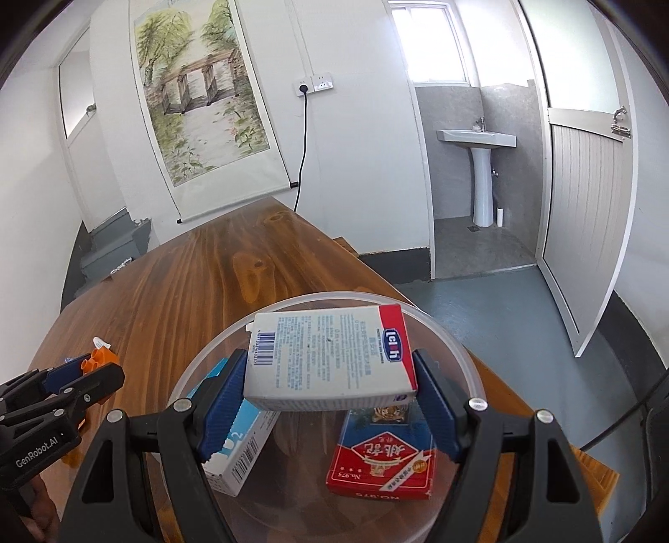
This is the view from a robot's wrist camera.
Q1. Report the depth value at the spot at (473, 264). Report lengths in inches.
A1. 57.9 in

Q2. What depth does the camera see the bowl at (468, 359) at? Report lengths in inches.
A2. 5.7 in

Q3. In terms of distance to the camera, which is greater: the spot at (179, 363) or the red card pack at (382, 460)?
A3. the spot at (179, 363)

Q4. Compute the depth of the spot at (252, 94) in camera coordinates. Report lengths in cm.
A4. 93.0 cm

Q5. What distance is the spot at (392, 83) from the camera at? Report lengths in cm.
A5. 86.6 cm

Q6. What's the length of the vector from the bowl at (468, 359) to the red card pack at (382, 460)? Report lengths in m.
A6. 0.083 m

